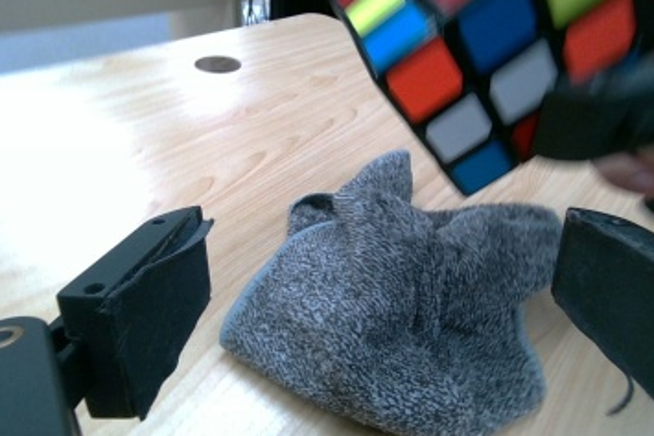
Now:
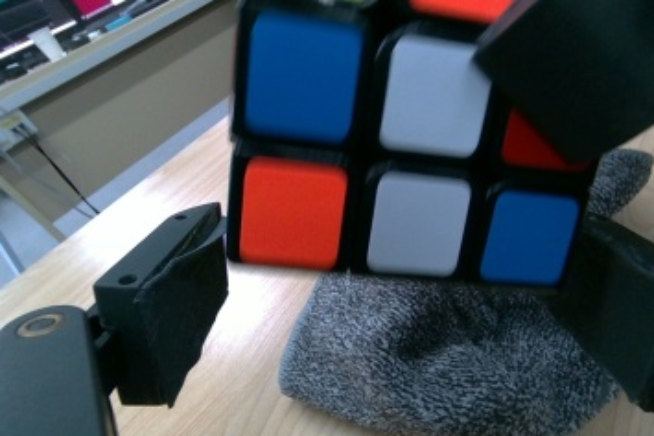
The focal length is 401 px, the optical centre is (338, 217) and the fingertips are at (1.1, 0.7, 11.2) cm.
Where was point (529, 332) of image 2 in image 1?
[461, 351]
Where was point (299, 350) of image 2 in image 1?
[251, 307]
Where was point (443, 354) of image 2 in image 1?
[397, 351]
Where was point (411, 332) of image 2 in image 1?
[383, 324]
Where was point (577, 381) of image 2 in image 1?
[491, 402]
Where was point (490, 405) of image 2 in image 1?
[434, 405]
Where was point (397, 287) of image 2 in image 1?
[383, 281]
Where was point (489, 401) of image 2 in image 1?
[433, 402]
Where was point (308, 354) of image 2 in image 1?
[260, 314]
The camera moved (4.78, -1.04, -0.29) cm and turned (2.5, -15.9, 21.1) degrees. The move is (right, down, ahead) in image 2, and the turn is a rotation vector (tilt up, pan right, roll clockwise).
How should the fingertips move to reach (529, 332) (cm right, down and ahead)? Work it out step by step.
Match in image 1: (461, 351)
Lens distortion: small
Corrected for the turn = (461, 351) rotated by (-2.5, 15.9, -21.1) degrees = (652, 308)
Parallax in x = 652 - 529 = 123 px
Pixels from centre = 652 - 338 = 314 px
Depth = (focal length * move right - pixels from centre * move ahead) / parallax = (401 * 4.78 - 314 * (-0.29)) / 123 = (1916.78 - (-91.06)) / 123 = 2007.84 / 123 = 16.3 cm
Right of the camera = (x - centre x) * depth / focal length = (529 - 338) * 16.3 / 401 = 7.8 cm
Down from the camera = (y - centre y) * depth / focal length = (332 - 217) * 16.3 / 401 = 4.7 cm
Offset = (right, down, depth) - fingertips = (7.8, 4.7, 16.3) - (1.1, 0.7, 11.2) = (6.7, 4.0, 5.1) cm
Between the fingers? no
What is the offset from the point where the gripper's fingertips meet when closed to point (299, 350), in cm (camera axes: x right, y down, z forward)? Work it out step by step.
Match in image 1: (251, 307)
Lens distortion: small
Corrected for the turn = (251, 307) rotated by (-2.5, 15.9, -21.1) degrees = (402, 329)
Parallax in x = 402 - 299 = 103 px
Pixels from centre = 402 - 338 = 64 px
Depth = (focal length * move right - pixels from centre * move ahead) / parallax = (401 * 4.78 - 64 * (-0.29)) / 103 = (1916.78 - (-18.56)) / 103 = 1935.34 / 103 = 18.8 cm
Right of the camera = (x - centre x) * depth / focal length = (299 - 338) * 18.8 / 401 = -1.8 cm
Down from the camera = (y - centre y) * depth / focal length = (350 - 217) * 18.8 / 401 = 6.2 cm
Offset = (right, down, depth) - fingertips = (-1.8, 6.2, 18.8) - (1.1, 0.7, 11.2) = (-2.9, 5.5, 7.6) cm
Between the fingers? no
